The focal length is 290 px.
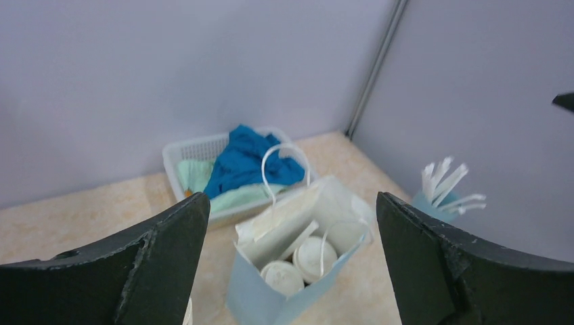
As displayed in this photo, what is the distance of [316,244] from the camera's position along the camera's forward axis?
0.569m

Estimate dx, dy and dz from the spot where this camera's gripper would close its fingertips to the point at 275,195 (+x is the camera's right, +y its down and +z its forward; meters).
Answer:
(-0.040, 0.060, 0.562)

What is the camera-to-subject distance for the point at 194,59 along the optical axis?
0.668 m

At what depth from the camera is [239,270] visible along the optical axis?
0.428 m

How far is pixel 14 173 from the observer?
61.7 cm

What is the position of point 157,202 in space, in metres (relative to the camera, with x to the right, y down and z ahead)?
(-0.342, 0.101, 0.742)

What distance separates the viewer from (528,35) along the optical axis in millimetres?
657

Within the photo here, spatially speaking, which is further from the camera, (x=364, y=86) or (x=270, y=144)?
(x=364, y=86)

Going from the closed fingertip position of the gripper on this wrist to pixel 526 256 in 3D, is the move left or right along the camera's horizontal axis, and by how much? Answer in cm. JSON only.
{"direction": "right", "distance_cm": 5.8}

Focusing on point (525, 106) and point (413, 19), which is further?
point (413, 19)

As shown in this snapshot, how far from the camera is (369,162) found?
1040 mm

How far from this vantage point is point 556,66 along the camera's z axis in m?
0.632

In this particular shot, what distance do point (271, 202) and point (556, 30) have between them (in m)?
0.723

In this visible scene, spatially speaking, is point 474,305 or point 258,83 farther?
point 258,83

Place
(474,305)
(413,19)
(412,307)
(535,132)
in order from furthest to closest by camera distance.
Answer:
1. (413,19)
2. (535,132)
3. (412,307)
4. (474,305)

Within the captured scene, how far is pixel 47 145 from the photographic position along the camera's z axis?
615 millimetres

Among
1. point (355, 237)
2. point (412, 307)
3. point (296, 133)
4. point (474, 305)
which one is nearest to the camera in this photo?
point (474, 305)

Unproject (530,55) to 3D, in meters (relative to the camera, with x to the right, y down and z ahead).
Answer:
(0.548, -0.247, 0.664)

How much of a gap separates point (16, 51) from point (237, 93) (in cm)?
43.9

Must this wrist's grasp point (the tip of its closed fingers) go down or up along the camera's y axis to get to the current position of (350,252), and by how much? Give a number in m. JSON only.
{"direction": "down", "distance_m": 0.118}

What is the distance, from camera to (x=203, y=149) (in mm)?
810

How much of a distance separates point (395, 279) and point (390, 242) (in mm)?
15

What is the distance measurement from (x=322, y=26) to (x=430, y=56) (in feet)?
1.098

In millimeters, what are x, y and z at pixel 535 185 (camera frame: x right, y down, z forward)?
(604, 58, 716)

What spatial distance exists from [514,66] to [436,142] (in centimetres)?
28.1

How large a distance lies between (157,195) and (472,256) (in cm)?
79.3

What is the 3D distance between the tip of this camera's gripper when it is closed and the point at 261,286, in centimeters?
28.1
